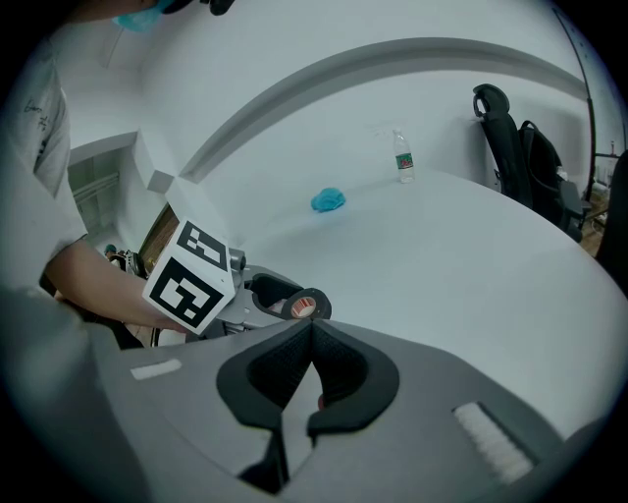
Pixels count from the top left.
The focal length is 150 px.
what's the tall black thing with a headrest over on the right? an office chair
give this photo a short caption grippers at a white table
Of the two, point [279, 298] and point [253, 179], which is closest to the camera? Point [279, 298].
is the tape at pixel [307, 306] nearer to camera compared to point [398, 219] Yes.
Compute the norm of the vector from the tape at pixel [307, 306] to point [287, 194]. 38.0 inches.
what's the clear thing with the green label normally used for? it's normally used for holding a drink, like water.
